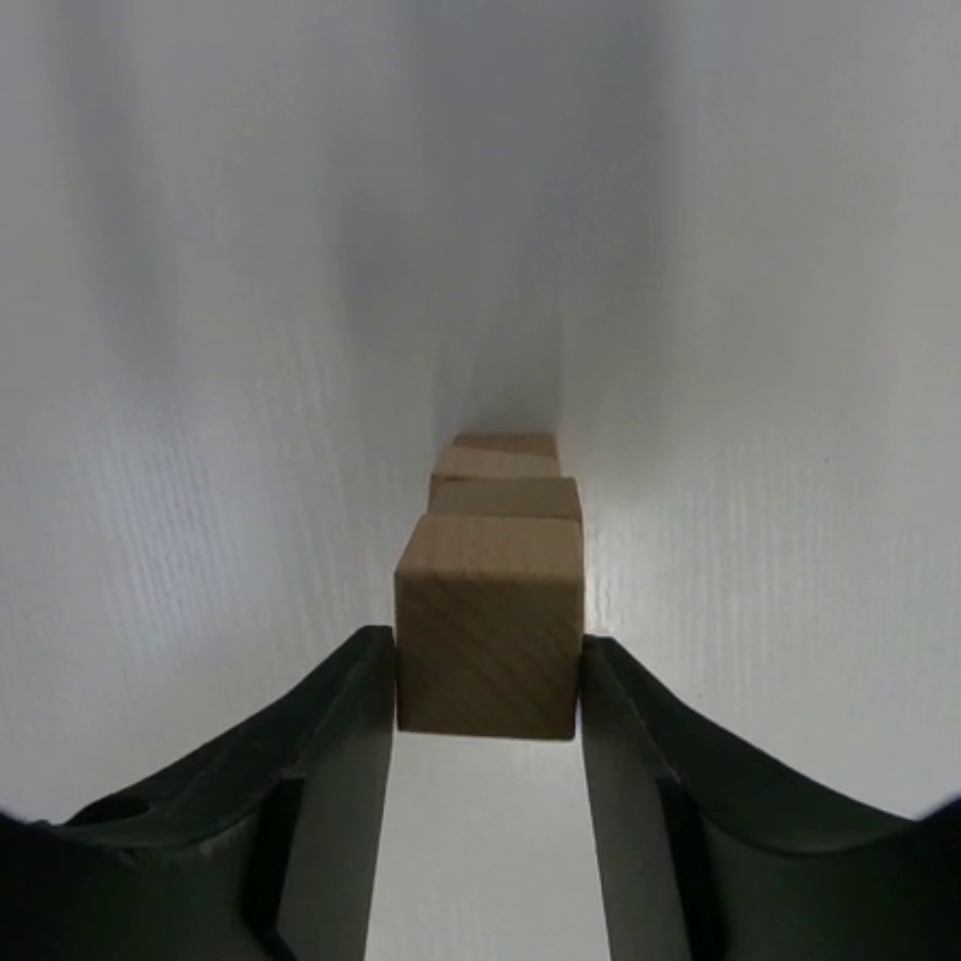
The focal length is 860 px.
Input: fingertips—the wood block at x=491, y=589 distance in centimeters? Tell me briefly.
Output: Around 1.8cm, I'd say.
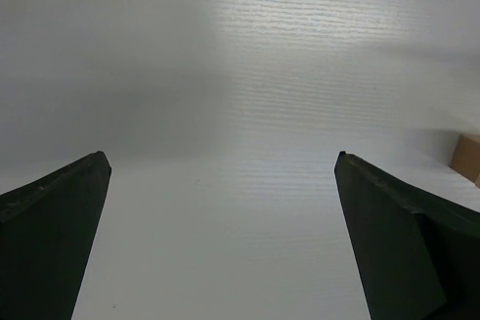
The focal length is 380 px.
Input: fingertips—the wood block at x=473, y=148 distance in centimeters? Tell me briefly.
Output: Around 22.4cm, I'd say.
